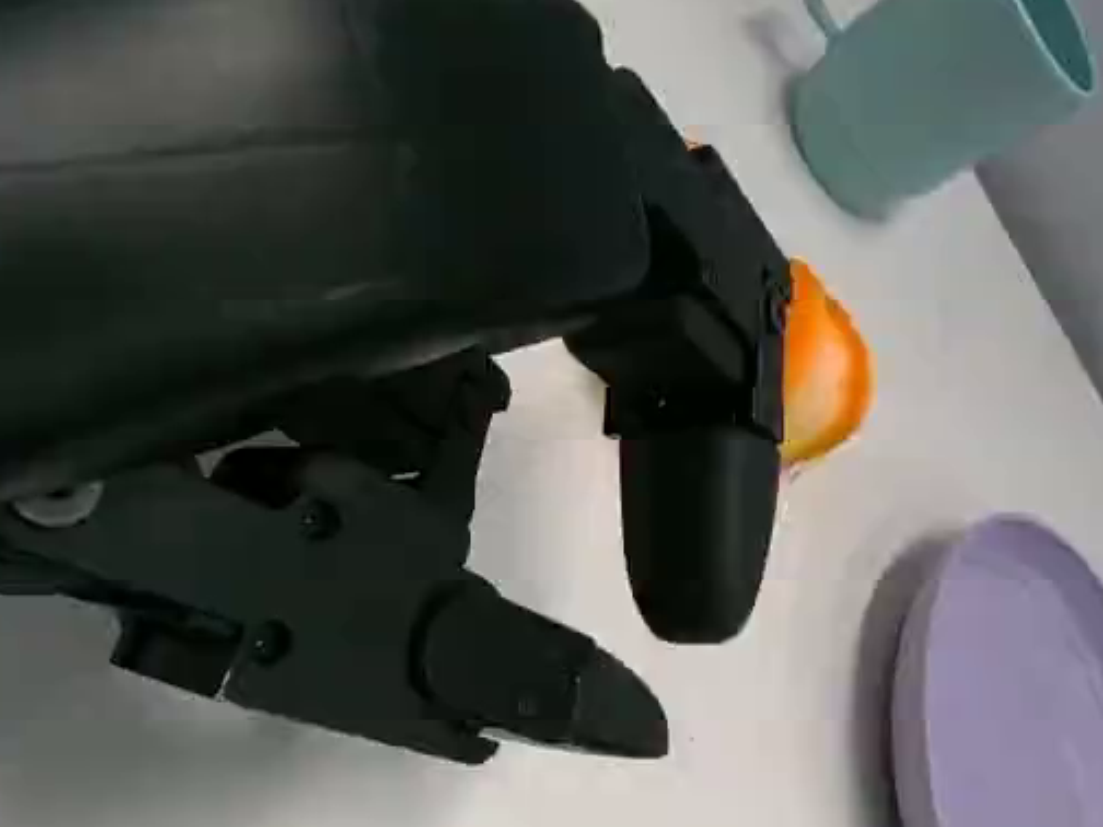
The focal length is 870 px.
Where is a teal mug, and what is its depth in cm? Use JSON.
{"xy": [933, 73], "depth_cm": 30.1}
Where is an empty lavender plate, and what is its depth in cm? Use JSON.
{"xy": [1047, 771], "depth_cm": 32.8}
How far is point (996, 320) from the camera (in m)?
0.44
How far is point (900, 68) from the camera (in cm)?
30.8
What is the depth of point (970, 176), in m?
0.47
